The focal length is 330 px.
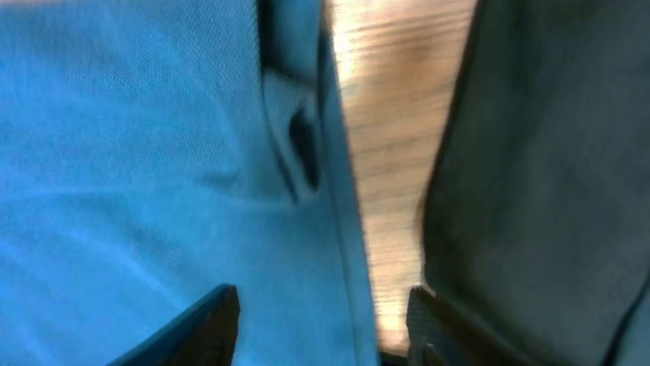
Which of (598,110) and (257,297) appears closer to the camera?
(598,110)

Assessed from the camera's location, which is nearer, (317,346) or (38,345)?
(317,346)

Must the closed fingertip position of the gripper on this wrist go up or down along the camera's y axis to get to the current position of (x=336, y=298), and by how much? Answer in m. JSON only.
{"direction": "down", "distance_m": 0.027}

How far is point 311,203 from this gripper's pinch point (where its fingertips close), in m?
0.06

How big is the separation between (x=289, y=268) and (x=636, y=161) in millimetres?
149

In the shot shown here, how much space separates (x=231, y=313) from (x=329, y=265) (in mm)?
81

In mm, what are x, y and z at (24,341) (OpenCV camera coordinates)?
(-205, 110, 226)

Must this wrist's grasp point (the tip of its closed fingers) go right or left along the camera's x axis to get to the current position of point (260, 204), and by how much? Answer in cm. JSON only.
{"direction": "left", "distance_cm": 2.8}

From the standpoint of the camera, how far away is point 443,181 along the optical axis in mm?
136

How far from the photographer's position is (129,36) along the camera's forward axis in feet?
0.42

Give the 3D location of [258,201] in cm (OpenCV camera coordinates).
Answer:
(-2.9, 0.9, 15.2)

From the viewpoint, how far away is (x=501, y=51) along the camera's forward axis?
0.11 meters

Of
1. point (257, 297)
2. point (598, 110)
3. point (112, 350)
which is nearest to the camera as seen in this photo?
point (598, 110)

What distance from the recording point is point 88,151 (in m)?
0.15

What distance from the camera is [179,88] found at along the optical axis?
0.441ft

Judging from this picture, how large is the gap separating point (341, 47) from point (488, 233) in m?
0.10

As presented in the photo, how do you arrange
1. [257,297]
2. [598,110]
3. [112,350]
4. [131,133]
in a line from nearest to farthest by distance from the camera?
1. [598,110]
2. [131,133]
3. [257,297]
4. [112,350]

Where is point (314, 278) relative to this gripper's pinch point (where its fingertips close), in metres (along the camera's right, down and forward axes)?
(-0.004, 0.015, 0.076)

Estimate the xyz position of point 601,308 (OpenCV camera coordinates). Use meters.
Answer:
(0.124, 0.056, 0.145)

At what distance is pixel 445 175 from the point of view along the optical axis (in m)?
0.14

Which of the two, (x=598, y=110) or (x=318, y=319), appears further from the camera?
(x=318, y=319)

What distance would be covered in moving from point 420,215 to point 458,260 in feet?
0.09

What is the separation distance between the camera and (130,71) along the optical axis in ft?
0.44

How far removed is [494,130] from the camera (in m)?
0.12

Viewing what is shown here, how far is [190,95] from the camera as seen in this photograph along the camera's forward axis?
135 mm

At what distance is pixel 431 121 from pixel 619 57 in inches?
2.37
